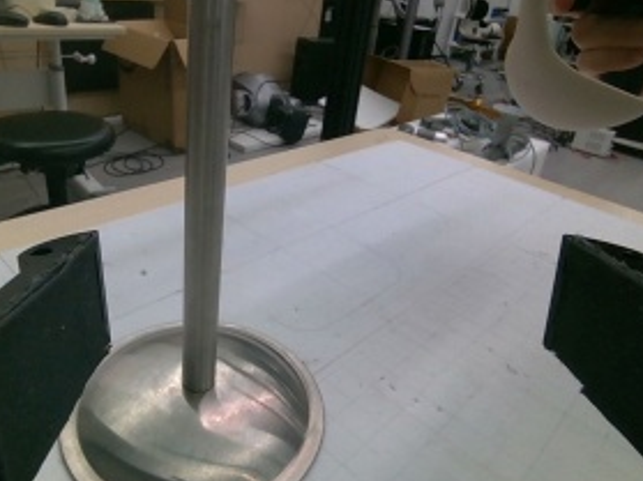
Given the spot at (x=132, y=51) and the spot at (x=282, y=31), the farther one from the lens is the spot at (x=282, y=31).
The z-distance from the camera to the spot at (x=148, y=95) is 2.30 m.
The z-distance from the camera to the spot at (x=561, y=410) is 0.34 m.
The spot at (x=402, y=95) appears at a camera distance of 3.07 m.
